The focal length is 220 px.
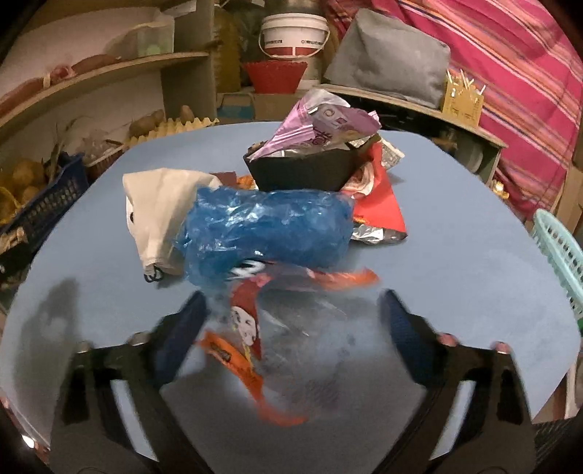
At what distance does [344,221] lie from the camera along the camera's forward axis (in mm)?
119

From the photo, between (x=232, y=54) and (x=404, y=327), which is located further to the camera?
(x=232, y=54)

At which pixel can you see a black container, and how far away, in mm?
(302, 168), 153 mm

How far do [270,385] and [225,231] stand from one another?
0.088m

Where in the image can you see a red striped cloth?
(510, 72)

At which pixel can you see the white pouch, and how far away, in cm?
(160, 203), 14.3 cm

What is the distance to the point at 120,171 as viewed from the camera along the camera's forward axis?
0.314 meters

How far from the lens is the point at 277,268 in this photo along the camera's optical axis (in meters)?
0.094

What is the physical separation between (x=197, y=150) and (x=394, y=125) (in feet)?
2.451

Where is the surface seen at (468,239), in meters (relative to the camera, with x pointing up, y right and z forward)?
(-0.008, 0.197, 0.193)

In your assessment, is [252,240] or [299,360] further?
[299,360]

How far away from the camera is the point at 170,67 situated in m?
0.612

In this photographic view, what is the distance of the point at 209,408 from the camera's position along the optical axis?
9.0cm

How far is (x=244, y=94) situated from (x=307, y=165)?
69.4 centimetres

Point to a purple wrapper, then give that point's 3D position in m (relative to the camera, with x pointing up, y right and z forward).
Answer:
[320,128], at (0.070, 0.020, 0.139)

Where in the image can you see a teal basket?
[560,248]

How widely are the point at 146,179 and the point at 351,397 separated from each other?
0.209m

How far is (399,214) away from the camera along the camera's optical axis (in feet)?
0.612

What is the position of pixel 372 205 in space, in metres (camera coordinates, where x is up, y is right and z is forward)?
(0.022, 0.067, 0.178)

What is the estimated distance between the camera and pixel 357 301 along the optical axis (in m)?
0.146

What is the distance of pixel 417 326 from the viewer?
0.075 m

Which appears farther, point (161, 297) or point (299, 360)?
point (161, 297)

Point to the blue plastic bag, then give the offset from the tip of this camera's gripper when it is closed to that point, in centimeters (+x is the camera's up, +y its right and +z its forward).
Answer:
(269, 232), offset (3.6, -1.0, -3.4)
